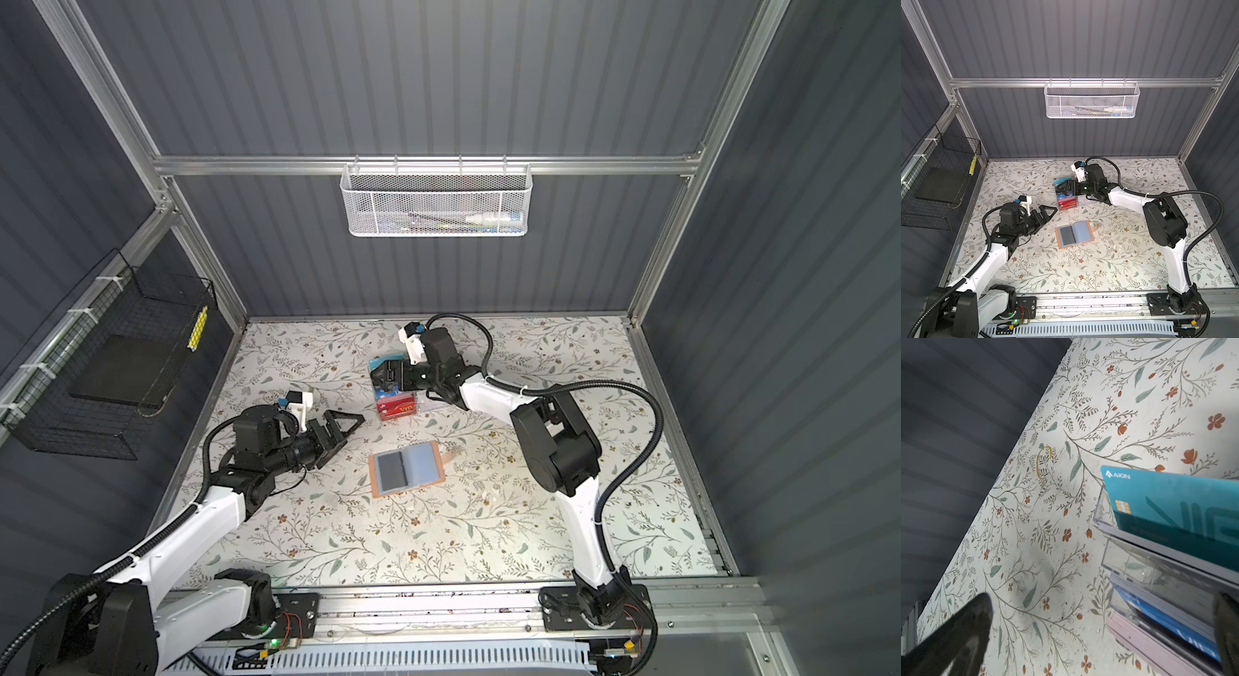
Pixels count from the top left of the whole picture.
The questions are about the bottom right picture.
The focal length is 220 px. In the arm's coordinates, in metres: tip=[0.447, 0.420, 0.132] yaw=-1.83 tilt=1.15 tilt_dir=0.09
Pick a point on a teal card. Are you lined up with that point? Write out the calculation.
Teal card: at (1193, 518)
Spot straight below the gripper: (1153, 611)
Offset right in the picture ≈ 0.040 m
Offset up in the picture ≈ 0.034 m
Picture right, in the arm's axes = (cos(yaw), sin(yaw)) = (cos(-1.83), sin(-1.83)) = (-0.256, -0.967)
Picture up, in the arm's axes = (-sin(yaw), cos(yaw)) = (0.967, -0.256)
Move = offset right × picture right + offset up × picture up = 0.040 × (-0.256, -0.967) + 0.034 × (0.967, -0.256) = (0.023, -0.047) m
Target = tip + move = (0.447, 0.420) + (0.023, -0.047) = (0.470, 0.373) m
Distance to move = √(0.023² + (-0.047)²) = 0.052 m
Lined up (within 0.02 m)? 0.052 ≥ 0.02, so no
